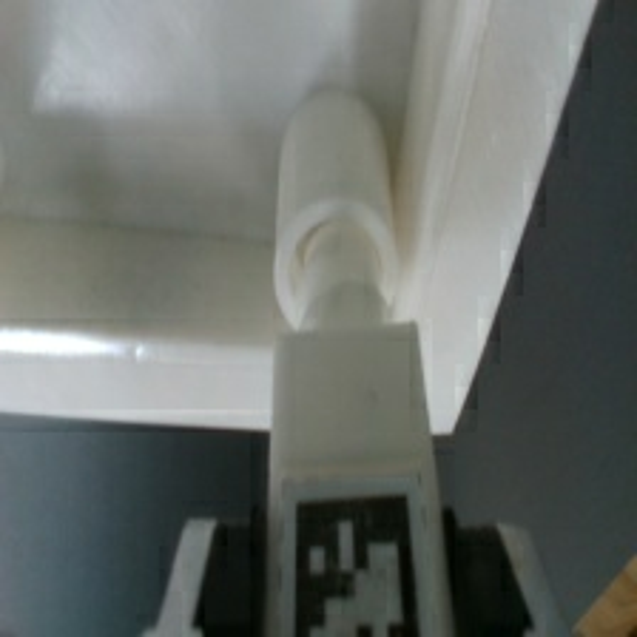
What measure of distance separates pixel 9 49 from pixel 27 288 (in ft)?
0.133

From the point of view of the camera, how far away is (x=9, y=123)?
13.4cm

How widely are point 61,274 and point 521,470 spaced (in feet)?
0.689

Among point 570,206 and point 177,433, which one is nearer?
point 570,206

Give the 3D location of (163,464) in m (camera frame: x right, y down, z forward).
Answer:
(-0.081, 0.043, 0.228)

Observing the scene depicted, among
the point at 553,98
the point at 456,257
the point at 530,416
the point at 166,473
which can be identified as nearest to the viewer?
the point at 553,98

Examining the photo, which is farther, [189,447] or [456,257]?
[189,447]

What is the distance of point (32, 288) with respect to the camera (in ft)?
0.460

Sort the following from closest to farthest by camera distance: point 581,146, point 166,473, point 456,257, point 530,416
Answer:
point 456,257
point 581,146
point 530,416
point 166,473

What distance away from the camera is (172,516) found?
252mm

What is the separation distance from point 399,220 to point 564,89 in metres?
0.047

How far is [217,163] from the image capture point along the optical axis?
0.462ft

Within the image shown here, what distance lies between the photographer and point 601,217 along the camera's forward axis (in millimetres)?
155

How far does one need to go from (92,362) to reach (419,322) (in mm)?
102

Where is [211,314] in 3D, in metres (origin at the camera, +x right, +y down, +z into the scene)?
(-0.035, 0.000, 0.142)

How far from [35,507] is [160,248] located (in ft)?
0.522

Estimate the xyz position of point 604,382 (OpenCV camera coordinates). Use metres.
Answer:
(0.122, 0.017, 0.196)

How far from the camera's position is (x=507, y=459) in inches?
8.86

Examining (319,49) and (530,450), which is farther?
(530,450)

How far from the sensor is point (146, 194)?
146mm

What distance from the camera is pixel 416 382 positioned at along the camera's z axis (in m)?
0.080

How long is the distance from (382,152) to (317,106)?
0.020 meters

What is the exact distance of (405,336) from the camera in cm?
8.3
